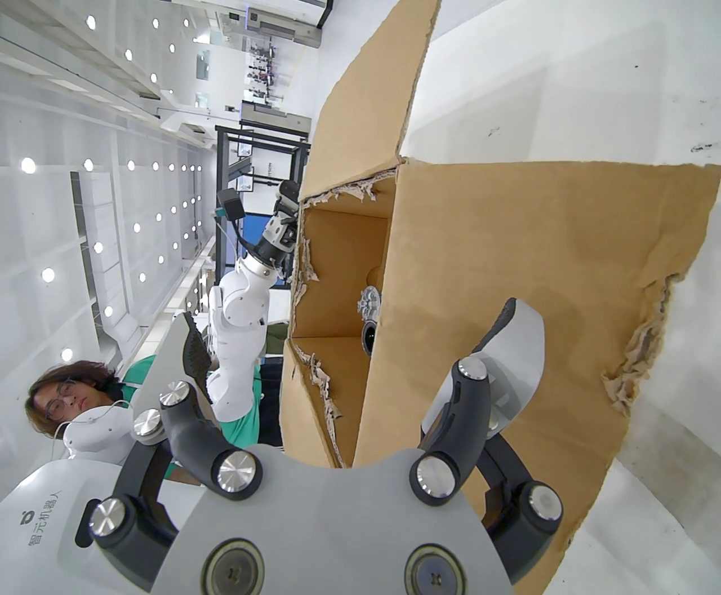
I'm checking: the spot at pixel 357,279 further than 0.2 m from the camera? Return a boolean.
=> True
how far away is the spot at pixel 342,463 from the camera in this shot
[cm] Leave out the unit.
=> 23.6
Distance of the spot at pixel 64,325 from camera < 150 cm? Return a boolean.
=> False
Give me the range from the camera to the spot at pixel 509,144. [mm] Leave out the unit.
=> 250
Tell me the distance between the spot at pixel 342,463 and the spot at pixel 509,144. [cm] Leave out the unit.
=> 33.7
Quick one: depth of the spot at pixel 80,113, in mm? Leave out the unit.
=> 3390
